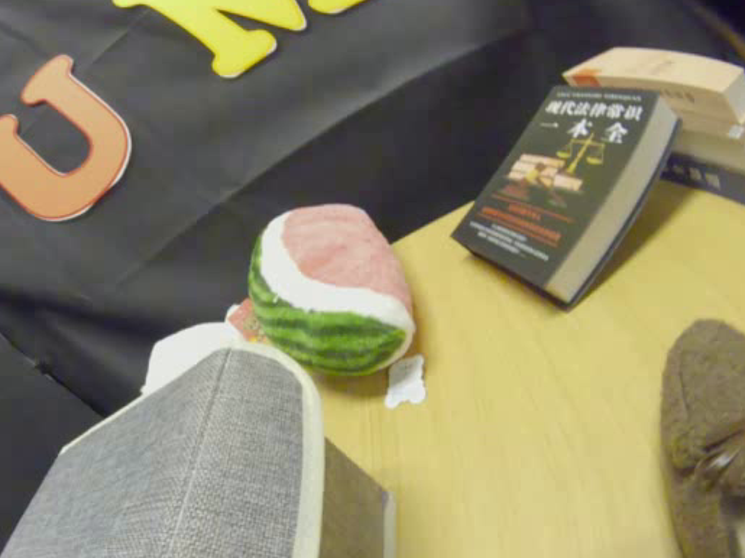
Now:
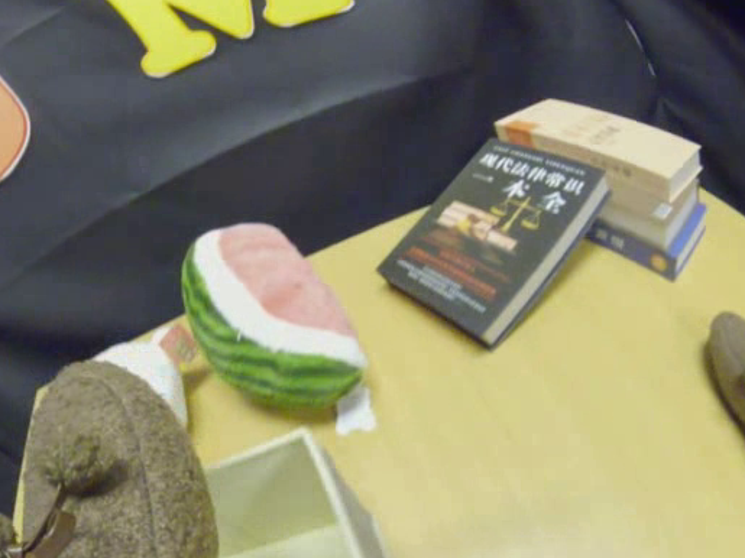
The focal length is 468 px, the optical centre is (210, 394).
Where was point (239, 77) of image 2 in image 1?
[306, 67]
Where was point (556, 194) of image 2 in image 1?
[617, 124]
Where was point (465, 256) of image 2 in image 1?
[532, 206]
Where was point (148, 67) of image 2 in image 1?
[220, 69]
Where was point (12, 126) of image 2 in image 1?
[114, 136]
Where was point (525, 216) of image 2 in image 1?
[590, 152]
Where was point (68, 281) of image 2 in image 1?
[187, 274]
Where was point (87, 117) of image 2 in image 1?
[179, 122]
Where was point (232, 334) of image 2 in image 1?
[271, 298]
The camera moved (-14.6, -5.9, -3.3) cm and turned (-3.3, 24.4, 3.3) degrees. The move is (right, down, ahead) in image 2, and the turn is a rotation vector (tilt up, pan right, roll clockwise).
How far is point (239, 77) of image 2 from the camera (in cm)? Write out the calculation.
Same point in image 1: (306, 67)
Lens distortion: too large to triangulate
Estimated depth ≈ 51.2 cm
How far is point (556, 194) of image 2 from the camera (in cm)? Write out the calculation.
Same point in image 1: (617, 124)
Lens distortion: too large to triangulate
Estimated depth ≈ 34.4 cm
